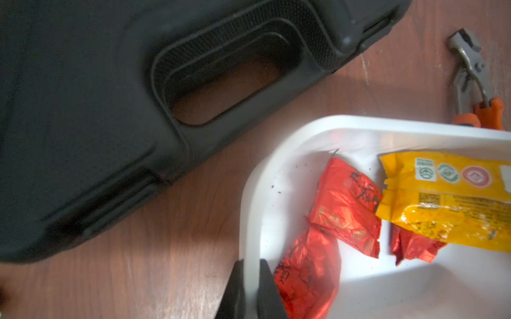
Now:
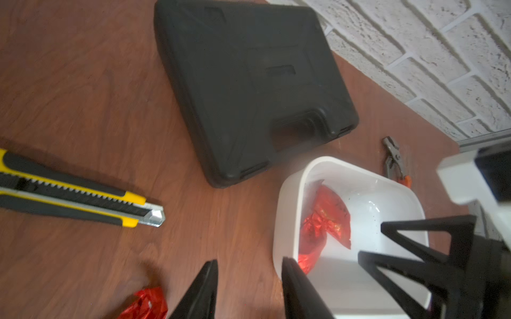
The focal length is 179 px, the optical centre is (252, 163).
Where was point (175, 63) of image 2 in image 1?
out of view
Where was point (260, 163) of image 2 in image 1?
[129, 182]
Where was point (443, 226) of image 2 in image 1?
moved
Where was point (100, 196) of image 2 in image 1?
out of view
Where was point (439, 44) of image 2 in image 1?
out of view
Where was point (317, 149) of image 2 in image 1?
[319, 90]
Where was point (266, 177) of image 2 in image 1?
[218, 170]
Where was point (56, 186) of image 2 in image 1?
out of view
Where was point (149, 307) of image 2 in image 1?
out of view
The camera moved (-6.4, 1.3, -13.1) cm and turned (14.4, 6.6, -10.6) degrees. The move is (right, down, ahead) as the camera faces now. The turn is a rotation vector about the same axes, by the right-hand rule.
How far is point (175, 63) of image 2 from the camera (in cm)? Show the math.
Match in image 1: out of view, so can't triangulate
Depth by eye: about 17.6 cm
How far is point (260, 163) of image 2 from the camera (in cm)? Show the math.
Match in image 1: (129, 182)
Lens distortion: small
Without the rotation = (129, 182) rotated by (-14.4, -6.6, 10.6) degrees = (83, 205)
Parallax in x = 83 - 260 = -177 px
Pixels from centre = 83 - 252 = -169 px
Depth = (focal length * move right - pixels from centre * move ahead) / parallax = (179 * (-6.4) - (-169) * (-13.1)) / (-177) = (-1145.6 - 2213.9) / (-177) = -3359.5 / (-177) = 19.0 cm
